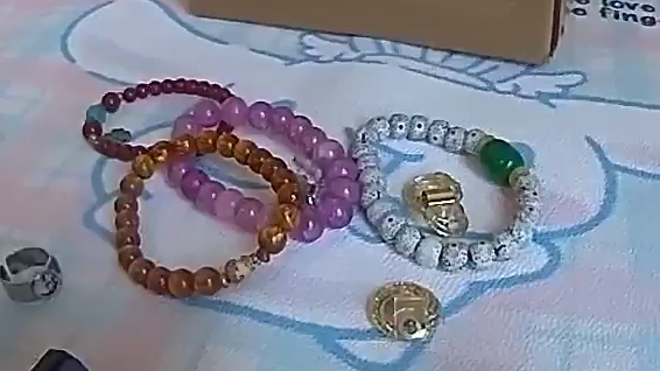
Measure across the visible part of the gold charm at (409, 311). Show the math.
Real size: about 1.9 cm
Endpoints: (370, 297), (436, 322)
Apparent size = sqrt((436 - 370)^2 + (322 - 297)^2) = 71 px
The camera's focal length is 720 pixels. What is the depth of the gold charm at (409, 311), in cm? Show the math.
Distance from the camera = focal length * real size / apparent size = 720 * 1.9 / 71 = 19.3 cm
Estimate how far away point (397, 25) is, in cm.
30.4
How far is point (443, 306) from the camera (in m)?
0.191
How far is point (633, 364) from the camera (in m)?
0.172
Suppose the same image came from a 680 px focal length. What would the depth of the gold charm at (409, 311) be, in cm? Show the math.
Distance from the camera = focal length * real size / apparent size = 680 * 1.9 / 71 = 18.2 cm
